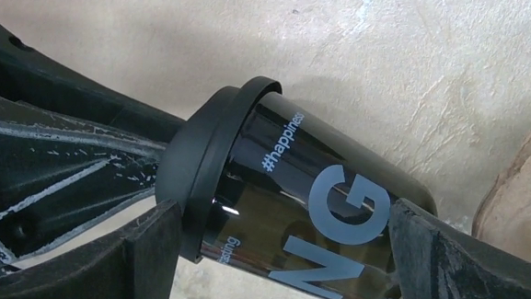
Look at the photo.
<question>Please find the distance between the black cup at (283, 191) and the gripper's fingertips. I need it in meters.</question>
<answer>0.008 m.</answer>
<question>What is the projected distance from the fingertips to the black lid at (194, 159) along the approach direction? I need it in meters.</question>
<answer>0.009 m.</answer>
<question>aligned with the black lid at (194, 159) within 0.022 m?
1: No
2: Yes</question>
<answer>1: No</answer>
